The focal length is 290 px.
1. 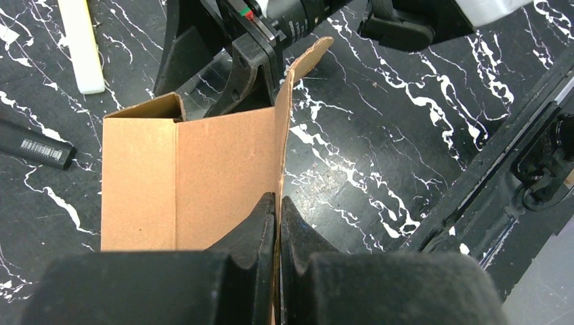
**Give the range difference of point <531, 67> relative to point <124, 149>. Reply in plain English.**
Roughly 8.2 inches farther from the camera.

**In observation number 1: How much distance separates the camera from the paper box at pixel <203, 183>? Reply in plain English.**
It's about 7.4 inches away.

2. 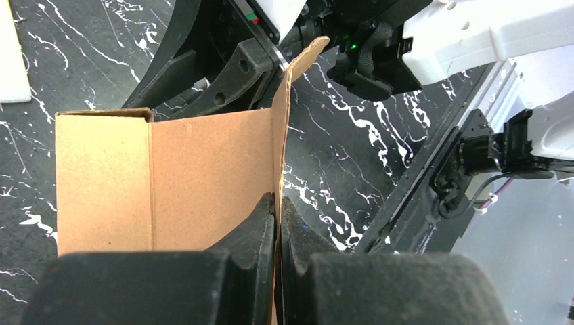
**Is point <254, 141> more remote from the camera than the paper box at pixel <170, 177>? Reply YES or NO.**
NO

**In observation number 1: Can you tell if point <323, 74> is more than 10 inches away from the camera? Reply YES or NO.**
YES

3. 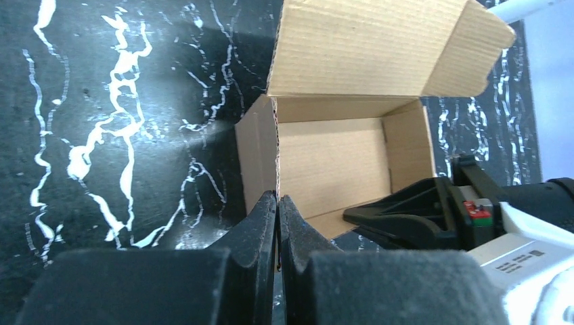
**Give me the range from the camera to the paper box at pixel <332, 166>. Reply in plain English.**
Roughly 11.2 inches from the viewpoint.

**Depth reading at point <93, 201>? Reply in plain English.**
Somewhere near 7.2 inches.

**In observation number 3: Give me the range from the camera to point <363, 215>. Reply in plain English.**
About 9.1 inches from the camera.

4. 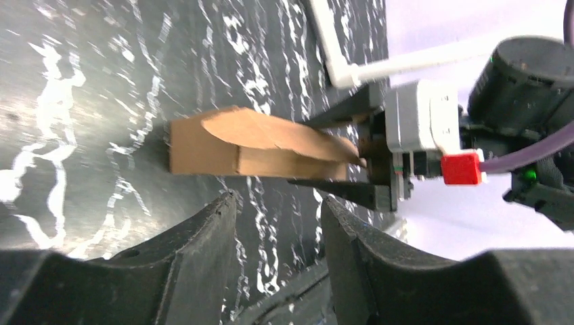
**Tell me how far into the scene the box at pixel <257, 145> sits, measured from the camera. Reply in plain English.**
About 8.3 inches from the camera.

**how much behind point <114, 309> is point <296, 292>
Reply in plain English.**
It's 15.2 inches farther away.

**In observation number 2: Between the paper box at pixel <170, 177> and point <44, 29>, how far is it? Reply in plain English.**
Straight line: 7.7 inches.

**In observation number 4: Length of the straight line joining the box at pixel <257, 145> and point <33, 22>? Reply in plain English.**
About 6.9 inches apart.

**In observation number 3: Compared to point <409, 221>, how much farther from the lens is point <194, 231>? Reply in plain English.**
It's 1.3 inches deeper.

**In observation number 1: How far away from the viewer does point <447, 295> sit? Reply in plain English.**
The camera is 1.2 inches from point <447, 295>.

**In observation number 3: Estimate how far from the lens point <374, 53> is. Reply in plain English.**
Close to 7.9 inches.

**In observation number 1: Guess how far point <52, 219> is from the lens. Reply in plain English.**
Roughly 10.8 inches.

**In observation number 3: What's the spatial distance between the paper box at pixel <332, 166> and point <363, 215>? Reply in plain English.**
2.7 inches

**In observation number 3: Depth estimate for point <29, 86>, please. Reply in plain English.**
It's roughly 6.6 inches from the lens.

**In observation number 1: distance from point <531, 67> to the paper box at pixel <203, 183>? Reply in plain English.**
About 19.4 inches.

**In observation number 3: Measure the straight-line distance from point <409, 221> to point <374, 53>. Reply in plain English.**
Best guess: 4.5 inches.

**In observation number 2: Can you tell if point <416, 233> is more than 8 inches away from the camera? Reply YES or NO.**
YES

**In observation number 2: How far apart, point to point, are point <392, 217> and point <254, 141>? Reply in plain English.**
Close to 12.9 inches.

